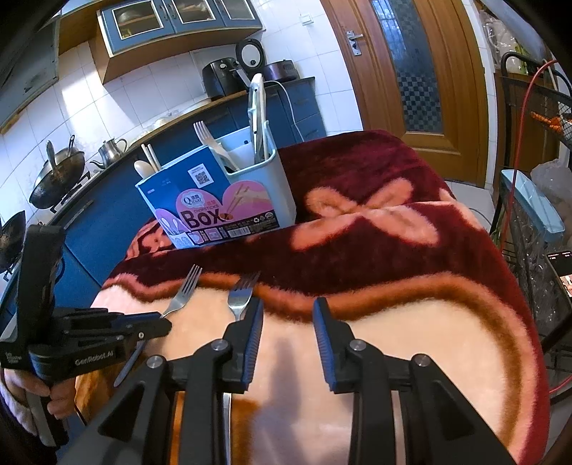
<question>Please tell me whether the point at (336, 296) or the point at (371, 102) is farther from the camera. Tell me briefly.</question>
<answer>The point at (371, 102), I'd say.</answer>
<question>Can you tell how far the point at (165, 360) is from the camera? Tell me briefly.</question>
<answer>I'd estimate 6.7 cm.</answer>
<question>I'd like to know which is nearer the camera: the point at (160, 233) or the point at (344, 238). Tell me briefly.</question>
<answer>That would be the point at (344, 238).</answer>
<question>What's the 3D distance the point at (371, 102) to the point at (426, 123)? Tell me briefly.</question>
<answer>36.9 cm</answer>
